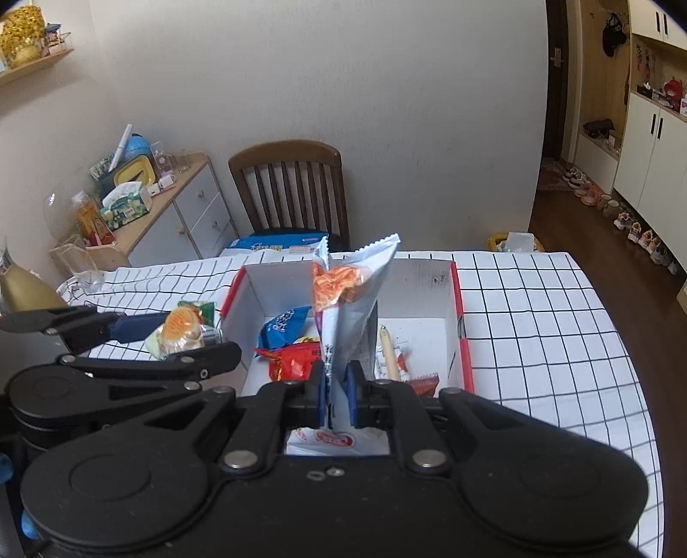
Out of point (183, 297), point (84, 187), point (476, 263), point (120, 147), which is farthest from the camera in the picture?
point (120, 147)

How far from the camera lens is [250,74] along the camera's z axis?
859 mm

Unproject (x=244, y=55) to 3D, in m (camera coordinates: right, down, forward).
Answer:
(-0.304, -0.784, 0.806)

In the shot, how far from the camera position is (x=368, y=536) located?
0.038m

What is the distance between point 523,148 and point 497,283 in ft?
2.733

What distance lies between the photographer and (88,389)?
8.9cm

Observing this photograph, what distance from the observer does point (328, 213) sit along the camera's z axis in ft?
3.745

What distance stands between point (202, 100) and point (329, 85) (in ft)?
1.501

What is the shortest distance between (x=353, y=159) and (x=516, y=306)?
2.757ft

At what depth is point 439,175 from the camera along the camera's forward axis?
1082 mm

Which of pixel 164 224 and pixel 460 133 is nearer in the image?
pixel 164 224

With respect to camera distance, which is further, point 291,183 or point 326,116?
point 291,183

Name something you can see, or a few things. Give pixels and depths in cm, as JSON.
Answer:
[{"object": "red-and-white cardboard box", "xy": [458, 328], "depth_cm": 30.5}, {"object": "tall white crisp bag", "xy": [350, 301], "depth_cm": 11.9}]

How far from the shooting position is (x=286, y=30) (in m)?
0.746

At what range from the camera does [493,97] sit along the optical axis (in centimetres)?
83.4

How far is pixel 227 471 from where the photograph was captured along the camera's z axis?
0.051 m

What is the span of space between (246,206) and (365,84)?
65.1 centimetres

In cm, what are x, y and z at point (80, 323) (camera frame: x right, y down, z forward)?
(-15.0, 1.8, 14.3)
